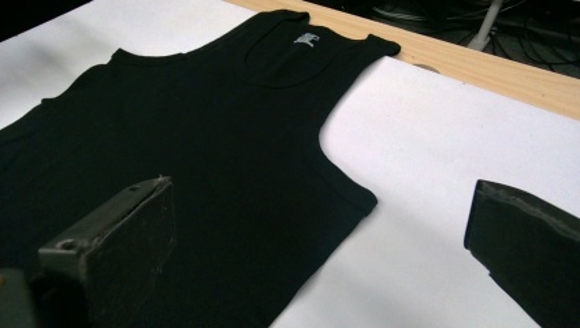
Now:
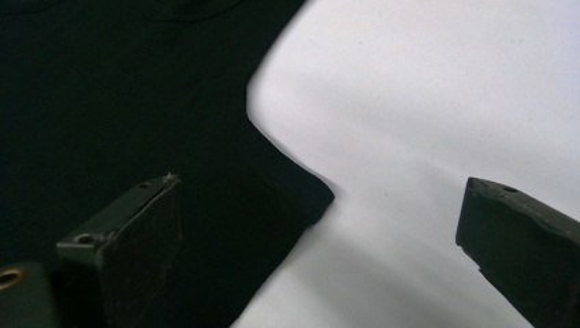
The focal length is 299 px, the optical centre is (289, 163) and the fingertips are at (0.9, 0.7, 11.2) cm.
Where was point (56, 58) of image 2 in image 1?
[177, 100]
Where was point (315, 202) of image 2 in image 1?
[367, 203]
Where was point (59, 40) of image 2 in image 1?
[178, 88]
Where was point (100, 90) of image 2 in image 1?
[214, 126]
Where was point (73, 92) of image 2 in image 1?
[194, 125]
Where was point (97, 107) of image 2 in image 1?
[214, 136]
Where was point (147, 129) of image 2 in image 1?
[252, 153]
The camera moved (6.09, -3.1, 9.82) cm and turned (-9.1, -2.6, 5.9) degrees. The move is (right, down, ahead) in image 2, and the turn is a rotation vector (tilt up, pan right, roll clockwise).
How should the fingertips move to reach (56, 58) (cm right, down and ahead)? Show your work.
Match in image 1: (177, 100)
Lens distortion: small
Corrected for the turn = (177, 100) rotated by (9.1, 2.6, -5.9) degrees = (179, 62)
Shift in x = 179 − 56 = 123 px
Pixels from centre = 179 − 289 = -110 px
Depth = (focal length × move right − pixels from centre × move ahead) / shift = (299 × 6.09 − (-110) × 9.82) / 123 = (1820.91 − (-1080.2)) / 123 = 2901.11 / 123 = 23.6 cm
Right of the camera ≈ -18.6 cm
Down from the camera ≈ -8.5 cm
Offset = (right, down, depth) − fingertips = (-18.6, -8.5, 23.6) − (0.9, 0.7, 11.2) = (-19.5, -9.2, 12.4) cm
Between the fingers? no
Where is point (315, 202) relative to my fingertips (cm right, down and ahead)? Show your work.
Match in image 1: (367, 203)
Lens distortion: small
Corrected for the turn = (367, 203) rotated by (9.1, 2.6, -5.9) degrees = (382, 147)
Shift in x = 382 − 315 = 67 px
Pixels from centre = 382 − 289 = 93 px
Depth = (focal length × move right − pixels from centre × move ahead) / shift = (299 × 6.09 − 93 × 9.82) / 67 = (1820.91 − 913.26) / 67 = 907.65 / 67 = 13.5 cm
Right of the camera = (x − centre x) × depth / focal length = (315 − 289) × 13.5 / 299 = 1.2 cm
Down from the camera = (y − centre y) × depth / focal length = (202 − 163) × 13.5 / 299 = 1.8 cm
Offset = (right, down, depth) − fingertips = (1.2, 1.8, 13.5) − (0.9, 0.7, 11.2) = (0.3, 1.1, 2.3) cm
Between the fingers? no
